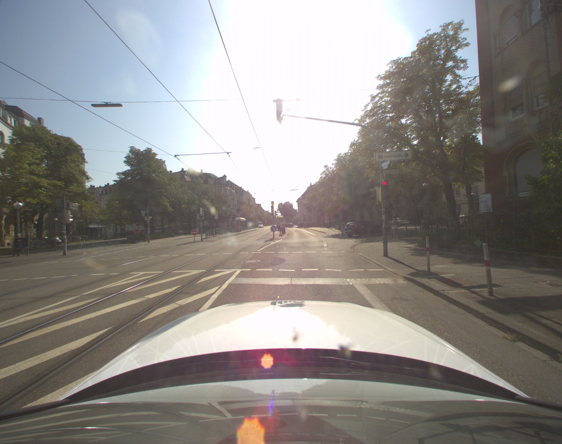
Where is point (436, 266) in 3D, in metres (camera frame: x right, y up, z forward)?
(4.50, -1.33, 6.26)

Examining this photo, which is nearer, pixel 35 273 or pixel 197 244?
pixel 35 273

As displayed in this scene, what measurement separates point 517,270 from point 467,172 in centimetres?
2202

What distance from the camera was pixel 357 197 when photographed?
2798 centimetres

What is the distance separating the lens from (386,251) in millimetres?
9559

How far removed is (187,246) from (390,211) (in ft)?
180

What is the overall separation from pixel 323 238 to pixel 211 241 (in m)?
10.9

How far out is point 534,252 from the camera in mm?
5517

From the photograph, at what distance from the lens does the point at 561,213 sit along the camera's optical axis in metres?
5.13

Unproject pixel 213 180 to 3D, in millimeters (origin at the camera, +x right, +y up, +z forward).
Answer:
(-25394, 14175, 74328)

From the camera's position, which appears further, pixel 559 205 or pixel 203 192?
pixel 203 192

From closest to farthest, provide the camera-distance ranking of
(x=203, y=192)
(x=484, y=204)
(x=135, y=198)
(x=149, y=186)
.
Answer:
(x=484, y=204) < (x=149, y=186) < (x=135, y=198) < (x=203, y=192)

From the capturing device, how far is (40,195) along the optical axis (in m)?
19.2

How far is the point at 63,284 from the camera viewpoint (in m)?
5.95

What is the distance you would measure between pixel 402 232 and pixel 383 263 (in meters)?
17.0

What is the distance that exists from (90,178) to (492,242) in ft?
144

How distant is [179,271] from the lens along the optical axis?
23.1ft

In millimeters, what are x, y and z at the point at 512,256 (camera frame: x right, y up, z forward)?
(6427, -990, 5949)

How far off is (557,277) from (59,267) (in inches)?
665

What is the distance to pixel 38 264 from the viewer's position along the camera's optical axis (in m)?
11.5

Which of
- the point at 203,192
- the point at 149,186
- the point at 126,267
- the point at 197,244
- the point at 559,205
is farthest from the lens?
the point at 203,192

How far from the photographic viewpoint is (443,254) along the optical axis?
7660 millimetres
